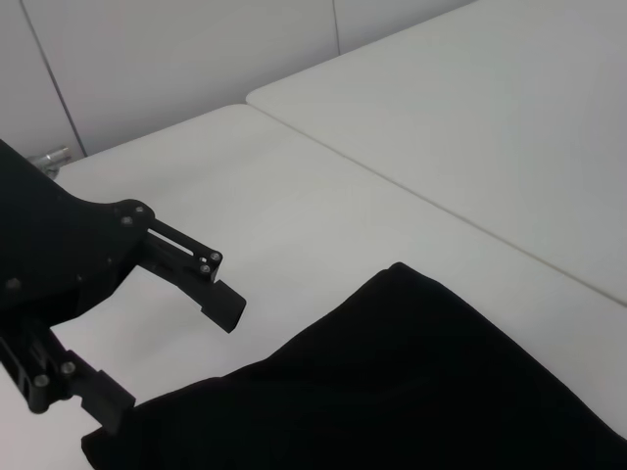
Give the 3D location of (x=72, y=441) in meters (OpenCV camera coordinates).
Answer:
(-0.149, 0.124, 0.362)

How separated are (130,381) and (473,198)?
31.1 centimetres

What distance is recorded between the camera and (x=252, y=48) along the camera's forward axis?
2.647ft

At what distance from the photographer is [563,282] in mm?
413

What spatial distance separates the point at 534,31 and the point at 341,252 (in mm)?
520

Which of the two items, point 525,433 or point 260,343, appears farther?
point 260,343

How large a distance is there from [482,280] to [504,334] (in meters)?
0.06

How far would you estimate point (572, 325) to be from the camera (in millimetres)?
380

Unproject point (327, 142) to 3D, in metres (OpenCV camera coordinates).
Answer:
(0.009, -0.102, 0.643)

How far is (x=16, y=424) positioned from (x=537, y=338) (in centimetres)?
33.4

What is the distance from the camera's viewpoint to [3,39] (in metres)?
0.65

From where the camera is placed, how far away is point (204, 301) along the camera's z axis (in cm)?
29.2

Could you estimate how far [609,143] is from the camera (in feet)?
1.81

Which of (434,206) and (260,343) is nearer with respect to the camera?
(260,343)

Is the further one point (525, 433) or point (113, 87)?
point (113, 87)

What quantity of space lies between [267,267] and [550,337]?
0.22 meters

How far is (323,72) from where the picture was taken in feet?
2.66

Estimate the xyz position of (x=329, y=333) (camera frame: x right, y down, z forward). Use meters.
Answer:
(0.007, 0.066, 0.403)

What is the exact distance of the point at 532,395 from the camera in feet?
1.12

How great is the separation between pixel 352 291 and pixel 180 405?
0.15m

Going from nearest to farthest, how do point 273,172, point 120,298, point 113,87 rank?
point 120,298
point 273,172
point 113,87

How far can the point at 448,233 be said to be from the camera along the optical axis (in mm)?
478

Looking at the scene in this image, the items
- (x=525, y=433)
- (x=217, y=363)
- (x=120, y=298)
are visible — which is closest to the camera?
(x=525, y=433)
